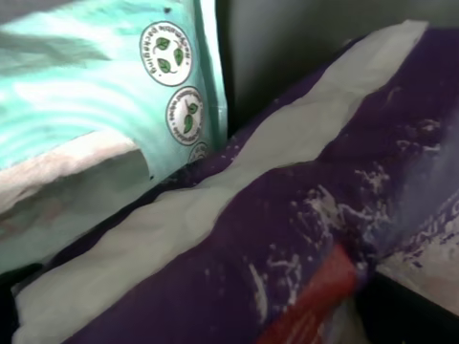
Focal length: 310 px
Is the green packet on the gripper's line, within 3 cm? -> No
